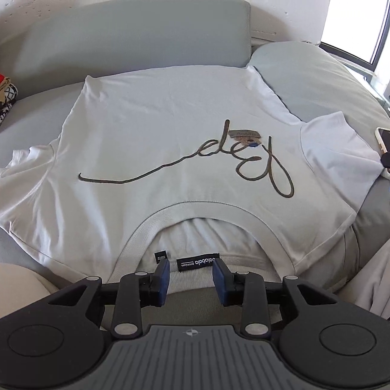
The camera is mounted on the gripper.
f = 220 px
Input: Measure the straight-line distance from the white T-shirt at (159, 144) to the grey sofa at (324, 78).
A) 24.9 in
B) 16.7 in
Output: B
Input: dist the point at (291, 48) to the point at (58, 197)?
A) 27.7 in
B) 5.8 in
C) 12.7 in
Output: A
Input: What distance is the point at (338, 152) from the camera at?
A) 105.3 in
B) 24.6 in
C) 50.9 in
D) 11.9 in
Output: D
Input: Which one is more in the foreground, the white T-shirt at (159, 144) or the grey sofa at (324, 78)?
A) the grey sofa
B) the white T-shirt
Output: B
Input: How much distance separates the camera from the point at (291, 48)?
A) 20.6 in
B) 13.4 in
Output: A
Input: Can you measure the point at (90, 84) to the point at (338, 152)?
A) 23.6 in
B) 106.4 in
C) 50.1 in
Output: A
